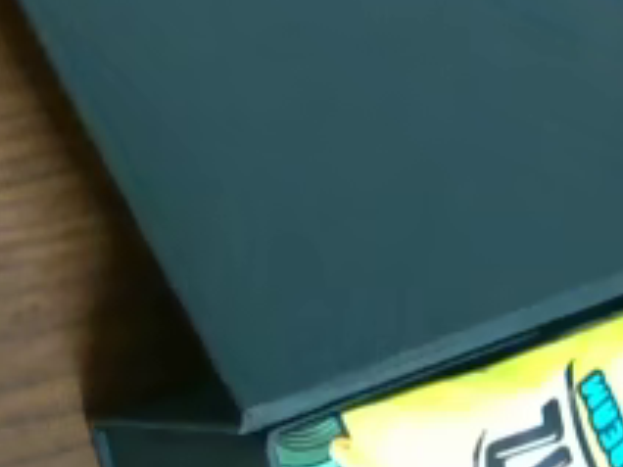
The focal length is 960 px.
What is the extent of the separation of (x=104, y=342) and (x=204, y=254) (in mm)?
68

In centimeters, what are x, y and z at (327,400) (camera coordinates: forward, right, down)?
(19.2, 0.3, 3.3)

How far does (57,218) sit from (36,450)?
62 mm

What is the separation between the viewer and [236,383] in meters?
0.184

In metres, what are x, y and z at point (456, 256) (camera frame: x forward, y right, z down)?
(0.226, 0.031, 0.006)

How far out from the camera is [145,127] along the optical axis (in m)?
0.211

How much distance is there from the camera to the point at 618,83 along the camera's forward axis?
0.285 metres

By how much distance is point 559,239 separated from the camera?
0.793 ft

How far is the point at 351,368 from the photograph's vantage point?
0.646ft

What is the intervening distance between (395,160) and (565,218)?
0.044 metres

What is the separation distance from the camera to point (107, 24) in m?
0.224

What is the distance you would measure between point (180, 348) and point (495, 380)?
0.091 m

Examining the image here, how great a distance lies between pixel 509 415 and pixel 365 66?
92mm

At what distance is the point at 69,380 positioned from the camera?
0.804ft

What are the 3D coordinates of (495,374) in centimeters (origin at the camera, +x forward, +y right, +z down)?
(21.5, 3.8, 3.1)

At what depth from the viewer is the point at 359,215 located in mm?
221

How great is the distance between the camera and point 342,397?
7.66 inches

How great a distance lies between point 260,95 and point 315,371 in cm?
7.1
